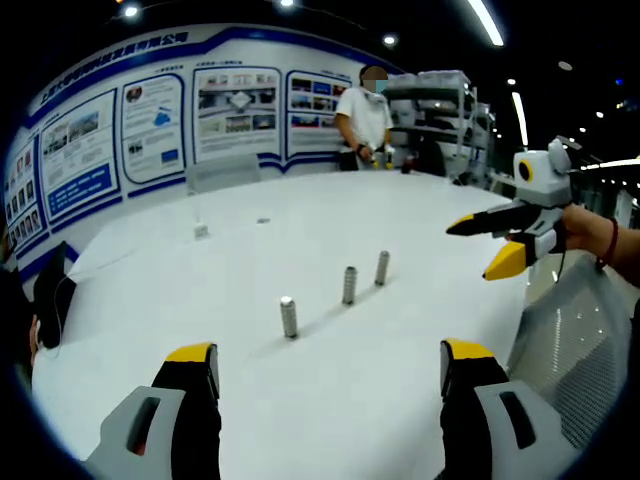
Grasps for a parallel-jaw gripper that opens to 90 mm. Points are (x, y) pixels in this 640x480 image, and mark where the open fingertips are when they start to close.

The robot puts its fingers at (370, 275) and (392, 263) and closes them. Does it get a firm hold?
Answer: Yes

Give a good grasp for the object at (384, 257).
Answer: [[372, 261], [392, 277]]

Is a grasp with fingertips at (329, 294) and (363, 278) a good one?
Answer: Yes

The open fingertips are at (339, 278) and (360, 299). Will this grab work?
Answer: Yes

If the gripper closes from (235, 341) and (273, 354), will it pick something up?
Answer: No

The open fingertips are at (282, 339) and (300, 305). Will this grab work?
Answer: Yes

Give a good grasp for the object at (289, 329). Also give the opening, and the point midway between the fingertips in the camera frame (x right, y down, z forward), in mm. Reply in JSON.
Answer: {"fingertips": [[272, 315], [309, 323]], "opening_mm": 44, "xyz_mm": [-39, 83, 226]}

